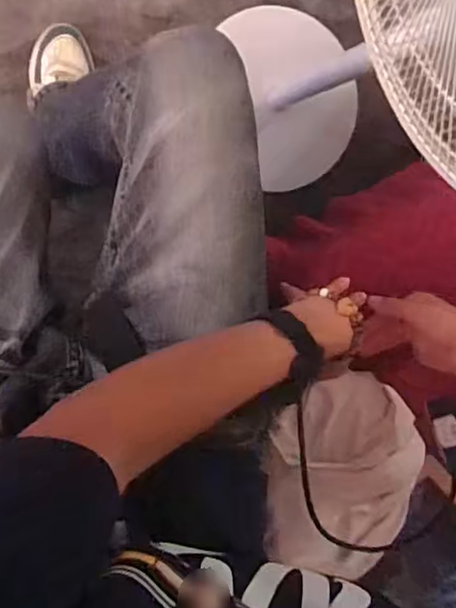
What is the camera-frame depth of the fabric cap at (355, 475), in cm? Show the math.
Edges: (350, 370), (350, 581)
Real size parallel to the image plane ≈ 23.9 cm
Size in pixels = 581 - 370 = 211 px
Focal length ≈ 590 px
Distance from the camera = focal length × real size / size in pixels = 590 × 23.9 / 211 = 66.8 cm
